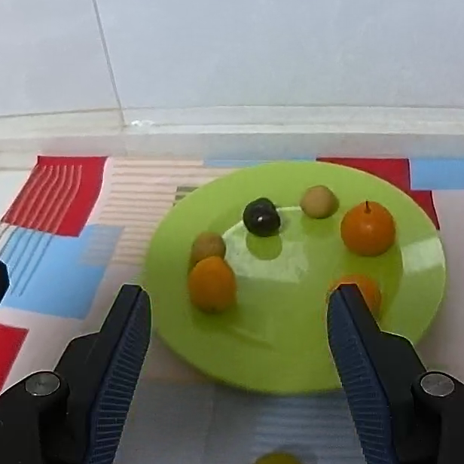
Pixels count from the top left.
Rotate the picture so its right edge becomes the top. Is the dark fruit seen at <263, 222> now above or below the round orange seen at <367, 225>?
below
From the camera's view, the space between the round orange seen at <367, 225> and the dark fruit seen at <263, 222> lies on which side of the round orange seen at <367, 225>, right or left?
left
